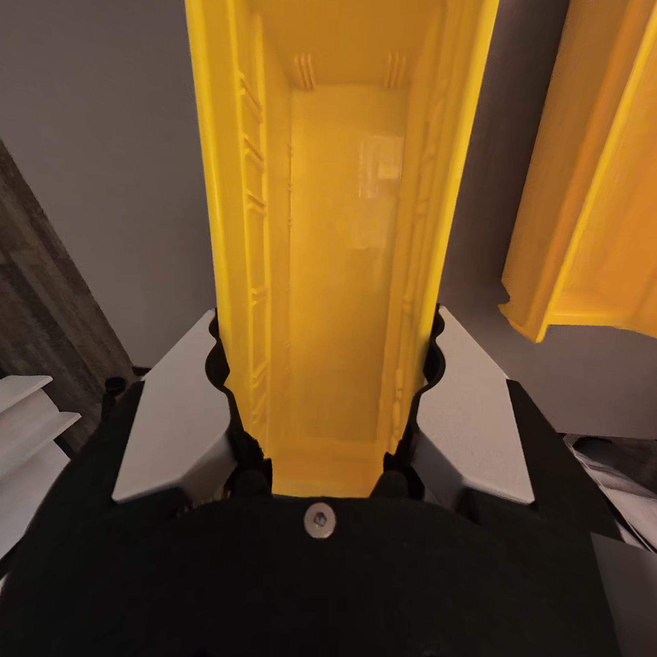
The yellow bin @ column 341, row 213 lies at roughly 0.195 metres from the camera.
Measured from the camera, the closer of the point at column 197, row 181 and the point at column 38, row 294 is the point at column 197, row 181.
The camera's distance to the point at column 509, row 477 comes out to 0.060 metres.
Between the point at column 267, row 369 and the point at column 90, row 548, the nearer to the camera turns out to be the point at column 90, row 548.
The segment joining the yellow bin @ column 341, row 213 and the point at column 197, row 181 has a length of 0.233 metres.
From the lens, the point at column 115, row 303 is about 0.450 metres away.
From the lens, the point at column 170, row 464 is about 0.063 metres away.
